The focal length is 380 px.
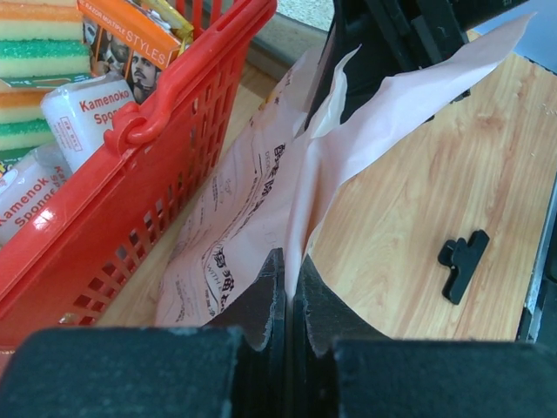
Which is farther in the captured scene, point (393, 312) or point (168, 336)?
point (393, 312)

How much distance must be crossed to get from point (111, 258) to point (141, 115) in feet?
0.45

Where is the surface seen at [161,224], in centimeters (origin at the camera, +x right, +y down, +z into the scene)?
(-10.9, 1.4, 35.4)

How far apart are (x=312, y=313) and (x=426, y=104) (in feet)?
0.21

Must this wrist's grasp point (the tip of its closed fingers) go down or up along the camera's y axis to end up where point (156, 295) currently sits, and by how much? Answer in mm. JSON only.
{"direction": "down", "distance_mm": 69}

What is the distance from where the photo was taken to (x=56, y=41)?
0.30 meters

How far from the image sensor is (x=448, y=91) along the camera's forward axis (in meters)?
0.10

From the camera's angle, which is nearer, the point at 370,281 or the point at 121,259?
the point at 121,259

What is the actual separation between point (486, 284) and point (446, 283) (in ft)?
0.17

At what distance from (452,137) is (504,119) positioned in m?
0.10

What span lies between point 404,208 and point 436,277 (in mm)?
90

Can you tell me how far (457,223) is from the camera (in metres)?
0.46

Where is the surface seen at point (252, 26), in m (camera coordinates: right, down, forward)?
(-0.015, -0.110, 0.228)

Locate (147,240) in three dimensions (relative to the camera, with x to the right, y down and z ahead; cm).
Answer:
(-11.7, 2.8, 34.0)

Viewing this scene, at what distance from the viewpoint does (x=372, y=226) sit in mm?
445

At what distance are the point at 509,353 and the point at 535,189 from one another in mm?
572

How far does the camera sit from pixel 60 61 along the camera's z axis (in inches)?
11.74

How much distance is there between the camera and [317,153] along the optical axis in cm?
13.0

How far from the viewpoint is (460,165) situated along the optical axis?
0.50 m

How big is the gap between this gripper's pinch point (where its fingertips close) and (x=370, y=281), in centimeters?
29.6

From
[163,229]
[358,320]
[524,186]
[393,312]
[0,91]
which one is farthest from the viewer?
[524,186]

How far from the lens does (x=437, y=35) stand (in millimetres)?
155

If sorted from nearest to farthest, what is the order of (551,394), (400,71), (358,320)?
(551,394) < (358,320) < (400,71)

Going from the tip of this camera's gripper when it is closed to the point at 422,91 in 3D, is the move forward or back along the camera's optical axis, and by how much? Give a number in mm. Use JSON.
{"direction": "back", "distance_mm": 46}

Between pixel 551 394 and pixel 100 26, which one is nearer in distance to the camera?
pixel 551 394

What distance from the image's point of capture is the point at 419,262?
1.433ft

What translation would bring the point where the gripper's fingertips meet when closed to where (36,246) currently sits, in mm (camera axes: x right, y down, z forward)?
(-108, -3, 15)
